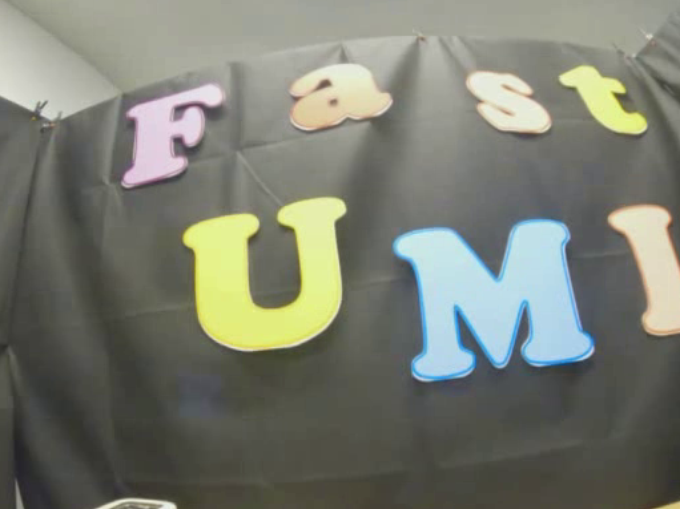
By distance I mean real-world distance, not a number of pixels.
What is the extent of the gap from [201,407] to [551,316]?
741 mm

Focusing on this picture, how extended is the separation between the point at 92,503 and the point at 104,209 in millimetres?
843

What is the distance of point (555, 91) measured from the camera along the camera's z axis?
101.2 cm

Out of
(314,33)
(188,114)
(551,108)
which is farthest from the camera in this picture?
(314,33)

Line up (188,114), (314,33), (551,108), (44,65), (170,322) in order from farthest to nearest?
1. (314,33)
2. (44,65)
3. (188,114)
4. (551,108)
5. (170,322)

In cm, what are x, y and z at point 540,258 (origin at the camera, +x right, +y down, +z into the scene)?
(41.6, -1.3, 82.0)

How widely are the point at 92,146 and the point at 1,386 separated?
0.823 metres

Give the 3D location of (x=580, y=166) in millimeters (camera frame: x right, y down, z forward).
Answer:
(584, -276, 903)

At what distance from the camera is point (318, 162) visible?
97.1 cm

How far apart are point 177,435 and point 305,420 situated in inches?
10.85

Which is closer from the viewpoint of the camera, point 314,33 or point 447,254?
point 447,254

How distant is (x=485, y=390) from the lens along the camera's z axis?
0.746 meters

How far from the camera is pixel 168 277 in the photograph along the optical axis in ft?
2.897

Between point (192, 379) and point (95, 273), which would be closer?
point (192, 379)

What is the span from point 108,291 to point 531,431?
98.3 centimetres

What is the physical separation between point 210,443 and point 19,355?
0.583 m

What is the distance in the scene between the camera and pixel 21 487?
68.8 cm

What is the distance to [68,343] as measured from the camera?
2.731 feet

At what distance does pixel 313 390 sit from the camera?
2.517 feet

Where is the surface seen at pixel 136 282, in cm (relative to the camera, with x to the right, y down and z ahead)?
(-45.7, 5.7, 88.6)

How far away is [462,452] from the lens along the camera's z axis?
0.707 meters

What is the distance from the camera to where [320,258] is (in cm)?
86.0

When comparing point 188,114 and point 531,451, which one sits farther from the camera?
point 188,114
